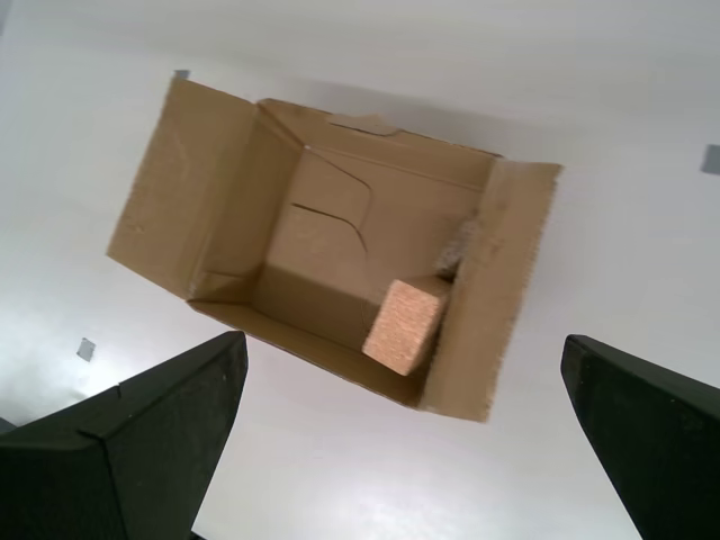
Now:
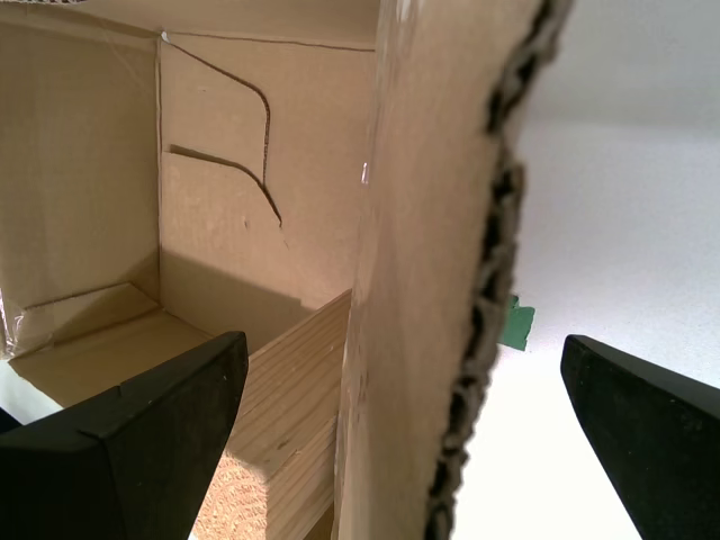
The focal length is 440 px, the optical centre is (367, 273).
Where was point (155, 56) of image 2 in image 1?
[300, 156]
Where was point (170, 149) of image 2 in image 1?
[293, 205]
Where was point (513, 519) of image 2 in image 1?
[482, 431]
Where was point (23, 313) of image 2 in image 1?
[204, 273]
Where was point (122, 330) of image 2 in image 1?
[233, 308]
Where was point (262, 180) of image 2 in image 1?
[359, 230]
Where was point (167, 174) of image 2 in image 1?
[289, 218]
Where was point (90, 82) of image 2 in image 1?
[276, 159]
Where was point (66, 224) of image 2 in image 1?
[239, 229]
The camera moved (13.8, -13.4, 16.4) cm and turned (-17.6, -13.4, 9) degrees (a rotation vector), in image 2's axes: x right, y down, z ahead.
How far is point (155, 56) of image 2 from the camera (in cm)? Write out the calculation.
Same point in image 1: (300, 156)
Lens distortion: small
Without the rotation = (300, 156) rotated by (17.6, 13.4, -9) degrees = (371, 2)
Disparity in x = 371 − 155 = 216 px
Pixels from centre = 371 − 367 = 4 px
Depth = (focal length × move right − pixels from centre × move ahead) ÷ disparity = (440 × 13.8 − 4 × 16.4) ÷ 216 = (6072 − 65.6) ÷ 216 = 6006.4 ÷ 216 = 27.8 cm
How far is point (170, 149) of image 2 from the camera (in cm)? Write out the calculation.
Same point in image 1: (293, 205)
Lens distortion: small
Without the rotation = (293, 205) rotated by (17.6, 13.4, -9) degrees = (373, 63)
Disparity in x = 373 − 170 = 203 px
Pixels from centre = 373 − 367 = 6 px
Depth = (focal length × move right − pixels from centre × move ahead) ÷ disparity = (440 × 13.8 − 6 × 16.4) ÷ 203 = (6072 − 98.4) ÷ 203 = 5973.6 ÷ 203 = 29.4 cm
